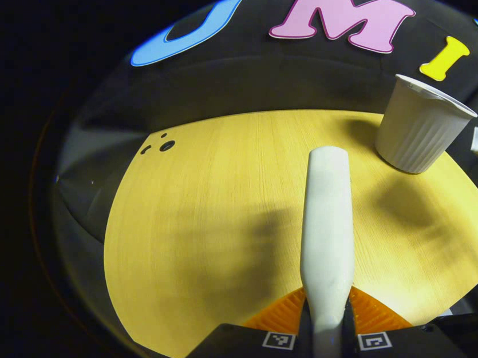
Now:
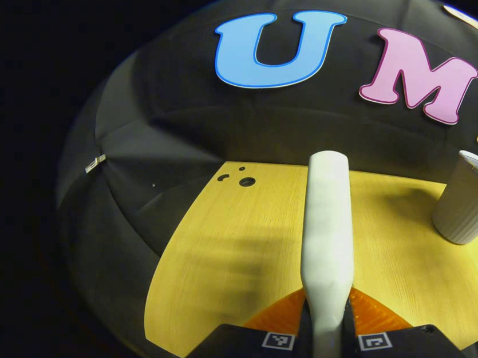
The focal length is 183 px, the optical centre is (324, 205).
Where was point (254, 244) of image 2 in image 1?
[173, 209]
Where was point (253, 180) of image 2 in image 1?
[173, 142]
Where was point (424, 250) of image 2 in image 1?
[370, 183]
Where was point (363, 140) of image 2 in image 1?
[283, 77]
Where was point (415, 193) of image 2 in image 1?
[354, 124]
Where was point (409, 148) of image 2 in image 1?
[339, 80]
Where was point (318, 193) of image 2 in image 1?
moved
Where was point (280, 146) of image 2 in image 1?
[195, 104]
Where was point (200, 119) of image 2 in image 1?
[120, 104]
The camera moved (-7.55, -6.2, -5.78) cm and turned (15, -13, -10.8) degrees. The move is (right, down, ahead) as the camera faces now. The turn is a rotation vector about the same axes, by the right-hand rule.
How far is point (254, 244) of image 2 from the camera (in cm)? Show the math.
In image 1: (173, 209)
Lens distortion: too large to triangulate
Depth by eye ≈ 37.8 cm
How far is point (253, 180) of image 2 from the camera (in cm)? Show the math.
In image 1: (173, 142)
Lens distortion: too large to triangulate
Depth by eye ≈ 56.4 cm
